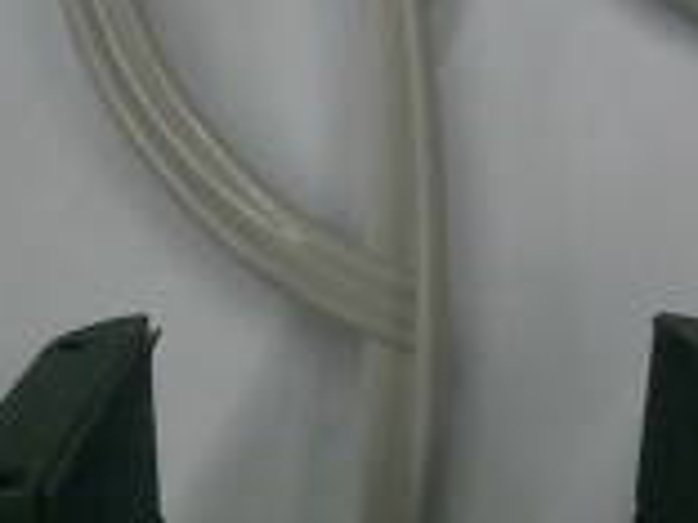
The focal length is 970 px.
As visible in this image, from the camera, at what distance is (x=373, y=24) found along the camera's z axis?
137 mm

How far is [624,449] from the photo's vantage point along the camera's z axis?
0.128 metres

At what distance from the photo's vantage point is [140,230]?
0.450 feet

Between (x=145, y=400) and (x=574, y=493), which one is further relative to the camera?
(x=574, y=493)

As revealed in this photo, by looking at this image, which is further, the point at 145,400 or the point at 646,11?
the point at 646,11

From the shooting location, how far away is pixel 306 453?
0.131 meters

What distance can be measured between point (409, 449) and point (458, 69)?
0.176 ft

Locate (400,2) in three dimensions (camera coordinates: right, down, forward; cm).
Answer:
(0.7, -3.6, 13.6)

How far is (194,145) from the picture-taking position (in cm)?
13.2

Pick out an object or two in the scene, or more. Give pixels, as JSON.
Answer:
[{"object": "grey hanger", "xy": [395, 118]}]

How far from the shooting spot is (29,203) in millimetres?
139

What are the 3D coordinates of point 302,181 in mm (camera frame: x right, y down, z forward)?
(-7, -11, 137)

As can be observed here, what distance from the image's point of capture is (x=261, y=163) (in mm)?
138

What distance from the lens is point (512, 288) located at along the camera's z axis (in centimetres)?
13.3

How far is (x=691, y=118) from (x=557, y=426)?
0.046 m

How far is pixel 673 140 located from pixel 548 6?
0.026 metres

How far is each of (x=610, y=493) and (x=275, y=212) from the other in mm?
58
